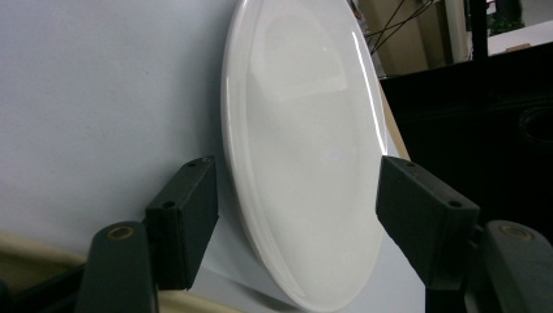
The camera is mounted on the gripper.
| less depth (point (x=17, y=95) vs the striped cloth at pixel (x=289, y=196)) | Not in this picture. |
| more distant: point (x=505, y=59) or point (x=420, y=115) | Point (x=420, y=115). |
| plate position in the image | (x=307, y=150) |
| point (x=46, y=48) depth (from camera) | 7.3 centimeters. |
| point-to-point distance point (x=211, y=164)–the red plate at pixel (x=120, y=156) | No red plate in this image. |
